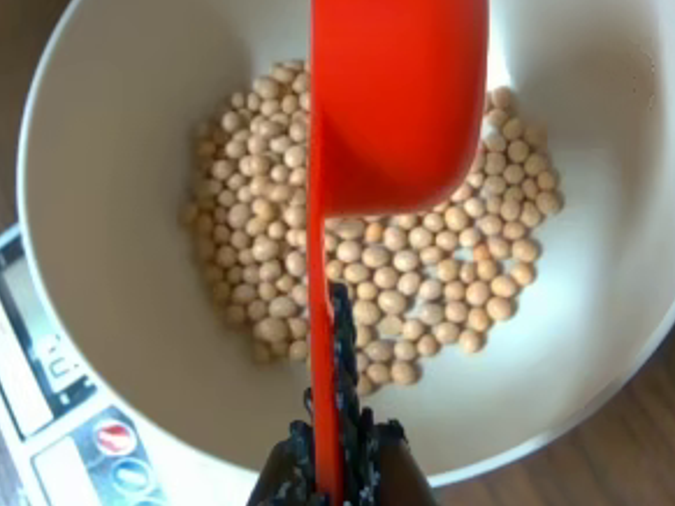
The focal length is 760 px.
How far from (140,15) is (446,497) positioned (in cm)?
17.8

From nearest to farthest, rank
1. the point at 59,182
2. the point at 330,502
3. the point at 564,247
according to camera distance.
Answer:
the point at 330,502, the point at 59,182, the point at 564,247

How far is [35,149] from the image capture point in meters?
0.189

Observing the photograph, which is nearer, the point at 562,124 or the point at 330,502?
the point at 330,502

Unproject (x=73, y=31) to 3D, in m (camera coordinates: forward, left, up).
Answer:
(0.196, 0.070, 0.059)

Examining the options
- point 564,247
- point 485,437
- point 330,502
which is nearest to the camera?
point 330,502

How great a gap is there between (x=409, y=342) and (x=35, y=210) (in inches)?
4.29

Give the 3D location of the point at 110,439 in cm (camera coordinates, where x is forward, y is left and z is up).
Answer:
(25.3, 7.7, -6.3)

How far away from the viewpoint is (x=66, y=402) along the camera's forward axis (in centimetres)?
25.9

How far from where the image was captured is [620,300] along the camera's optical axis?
183mm

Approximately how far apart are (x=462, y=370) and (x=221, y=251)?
8.1cm

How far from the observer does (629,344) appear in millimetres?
160

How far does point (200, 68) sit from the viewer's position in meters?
0.235

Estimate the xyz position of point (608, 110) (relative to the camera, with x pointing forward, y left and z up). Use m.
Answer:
(0.205, -0.074, 0.039)

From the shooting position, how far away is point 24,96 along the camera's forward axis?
310 mm

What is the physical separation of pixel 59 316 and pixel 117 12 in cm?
8.6

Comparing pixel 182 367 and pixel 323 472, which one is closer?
pixel 323 472

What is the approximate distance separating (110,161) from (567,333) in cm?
13.5

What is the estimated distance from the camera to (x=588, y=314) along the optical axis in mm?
196

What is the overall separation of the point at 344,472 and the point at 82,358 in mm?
105

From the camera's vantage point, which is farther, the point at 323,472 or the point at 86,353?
the point at 86,353

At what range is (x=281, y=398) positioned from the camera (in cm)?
21.3

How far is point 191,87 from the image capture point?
0.236m
